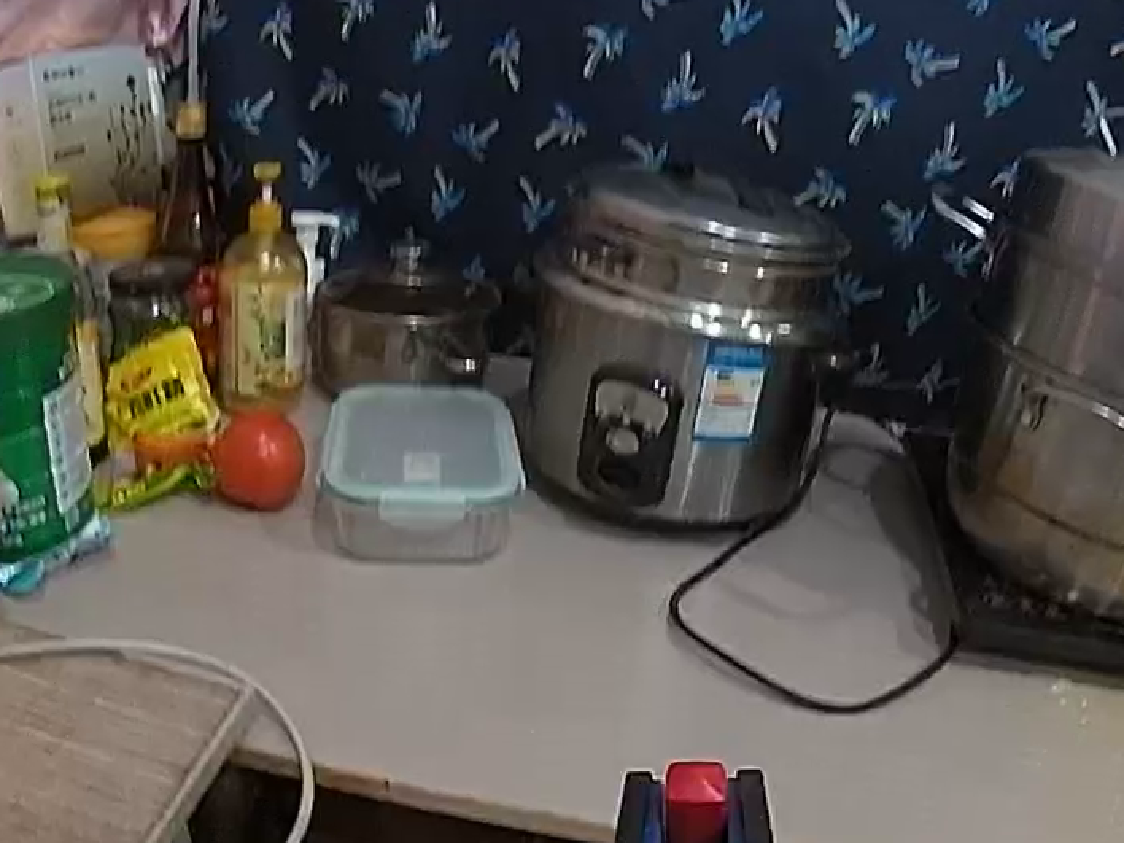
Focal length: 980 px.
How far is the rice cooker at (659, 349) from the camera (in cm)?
77.0
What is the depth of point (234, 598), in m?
0.618
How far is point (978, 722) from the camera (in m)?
0.649
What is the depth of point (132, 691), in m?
0.483
